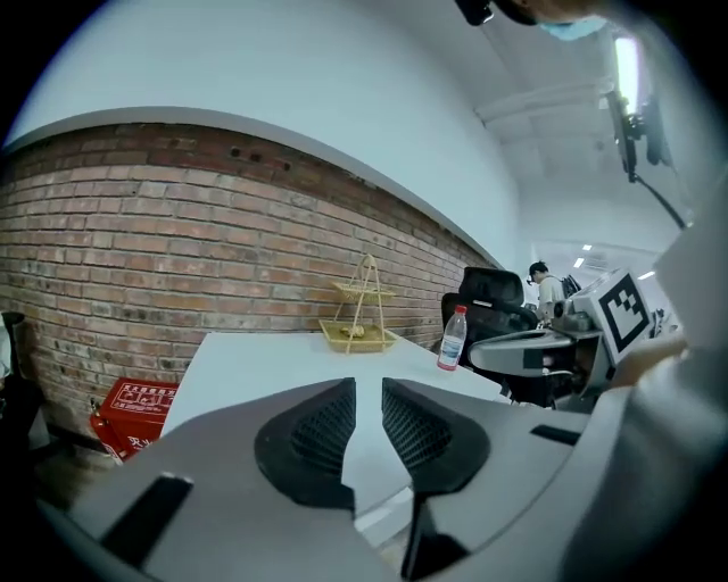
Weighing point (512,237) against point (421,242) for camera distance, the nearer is point (421,242).
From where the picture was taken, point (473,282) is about 80.1cm away.
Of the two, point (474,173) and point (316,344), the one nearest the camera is point (316,344).
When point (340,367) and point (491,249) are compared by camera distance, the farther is point (491,249).
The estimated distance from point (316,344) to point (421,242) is 79.9cm.
